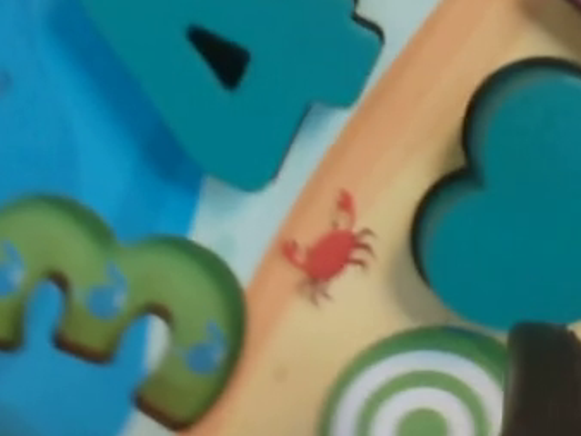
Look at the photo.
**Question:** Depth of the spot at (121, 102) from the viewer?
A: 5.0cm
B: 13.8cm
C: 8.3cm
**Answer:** B

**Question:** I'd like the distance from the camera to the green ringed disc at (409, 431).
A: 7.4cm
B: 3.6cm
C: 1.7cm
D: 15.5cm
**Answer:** D

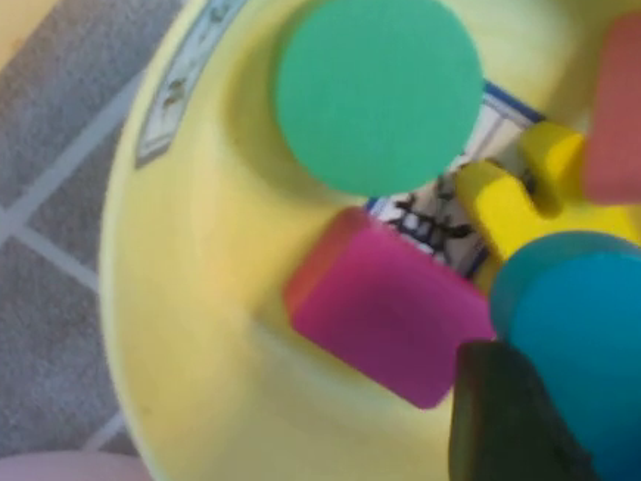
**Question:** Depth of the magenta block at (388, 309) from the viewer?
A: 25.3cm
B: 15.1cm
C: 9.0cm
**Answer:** B

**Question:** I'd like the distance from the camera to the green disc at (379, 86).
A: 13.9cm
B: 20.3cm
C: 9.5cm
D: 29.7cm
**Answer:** A

